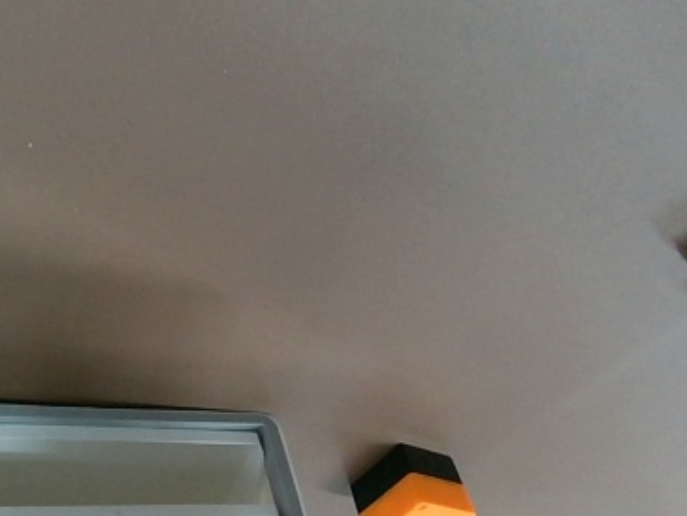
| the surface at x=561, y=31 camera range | 42.7 cm. |
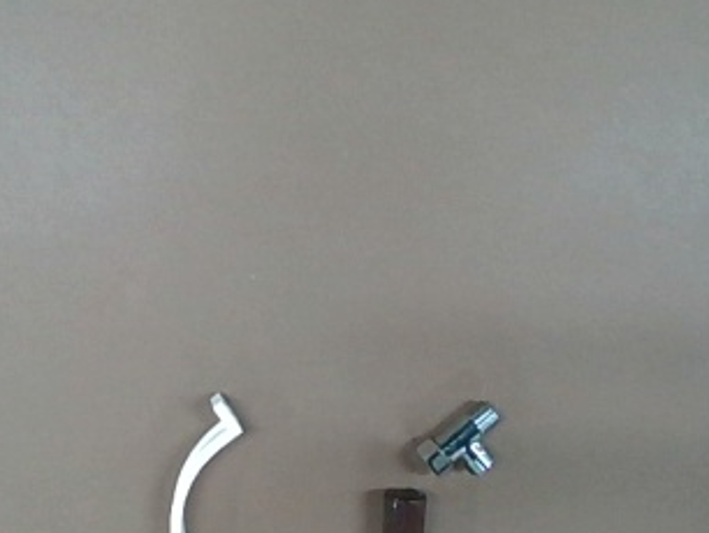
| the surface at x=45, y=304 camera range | 58.2 cm. |
